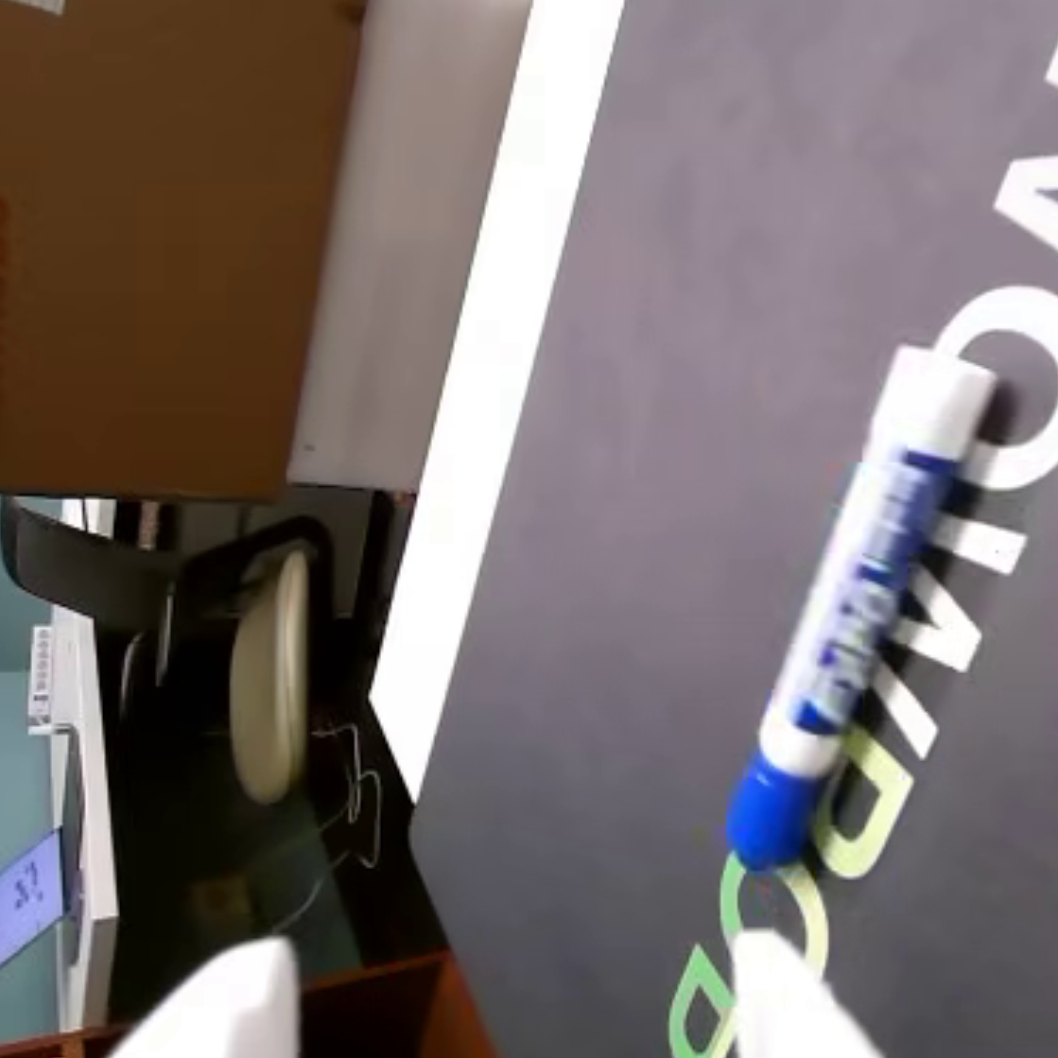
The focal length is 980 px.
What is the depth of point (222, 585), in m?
2.149
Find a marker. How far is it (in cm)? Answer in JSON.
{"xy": [928, 409], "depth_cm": 18.9}
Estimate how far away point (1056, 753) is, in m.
0.177
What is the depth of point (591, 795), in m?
0.310
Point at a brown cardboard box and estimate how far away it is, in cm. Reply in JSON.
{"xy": [148, 24], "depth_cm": 60.7}
